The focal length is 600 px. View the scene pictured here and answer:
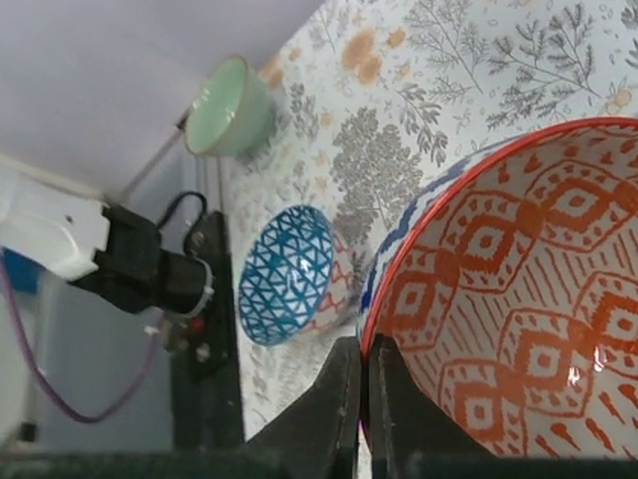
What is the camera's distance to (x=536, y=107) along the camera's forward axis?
0.42 m

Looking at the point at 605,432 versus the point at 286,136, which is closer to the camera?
the point at 605,432

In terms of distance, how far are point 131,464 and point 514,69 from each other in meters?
0.47

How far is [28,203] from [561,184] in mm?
476

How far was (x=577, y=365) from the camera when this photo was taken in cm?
18.5

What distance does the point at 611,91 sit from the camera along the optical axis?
376 mm

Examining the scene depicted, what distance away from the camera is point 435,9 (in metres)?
0.54

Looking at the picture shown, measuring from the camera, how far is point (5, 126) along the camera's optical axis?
0.85m

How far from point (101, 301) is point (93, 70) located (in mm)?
332

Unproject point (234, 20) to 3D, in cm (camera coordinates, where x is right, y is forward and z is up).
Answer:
(-10.2, 76.1, 26.9)

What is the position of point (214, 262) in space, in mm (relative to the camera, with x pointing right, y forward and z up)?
(-113, 670, -26)

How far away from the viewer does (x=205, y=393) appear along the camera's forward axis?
0.62 m

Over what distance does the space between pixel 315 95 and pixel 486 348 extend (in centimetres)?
50.5

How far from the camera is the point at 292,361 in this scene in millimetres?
528

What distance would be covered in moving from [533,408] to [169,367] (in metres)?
0.57

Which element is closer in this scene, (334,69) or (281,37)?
(334,69)

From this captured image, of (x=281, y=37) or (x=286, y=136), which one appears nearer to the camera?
(x=286, y=136)

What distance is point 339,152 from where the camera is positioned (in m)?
0.58

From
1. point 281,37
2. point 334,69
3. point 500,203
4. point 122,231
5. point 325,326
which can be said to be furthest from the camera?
point 281,37

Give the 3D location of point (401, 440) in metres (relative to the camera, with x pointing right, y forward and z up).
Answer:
(0.011, 0.080, -0.028)

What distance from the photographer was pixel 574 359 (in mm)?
185

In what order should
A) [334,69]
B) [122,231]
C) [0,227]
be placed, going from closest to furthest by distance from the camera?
[0,227], [122,231], [334,69]

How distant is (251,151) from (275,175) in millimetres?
73
